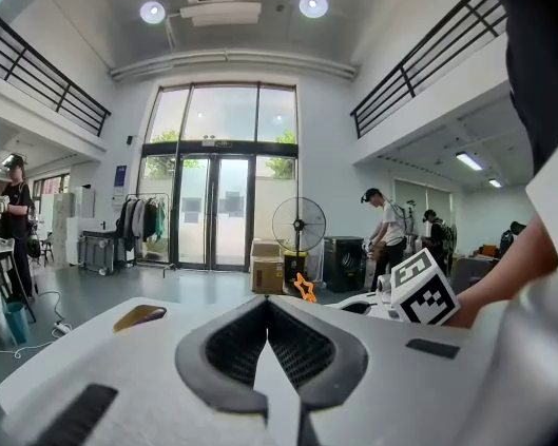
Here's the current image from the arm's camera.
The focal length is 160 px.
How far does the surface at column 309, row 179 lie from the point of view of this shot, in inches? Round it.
128in, roughly.
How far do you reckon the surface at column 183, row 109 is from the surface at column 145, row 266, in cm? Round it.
386cm
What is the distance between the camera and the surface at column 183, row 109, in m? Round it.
That's 2.98m.
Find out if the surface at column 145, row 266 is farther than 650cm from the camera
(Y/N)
N
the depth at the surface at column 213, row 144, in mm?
Roughly 3042mm from the viewpoint.
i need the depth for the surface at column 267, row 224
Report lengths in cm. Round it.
333cm or so.
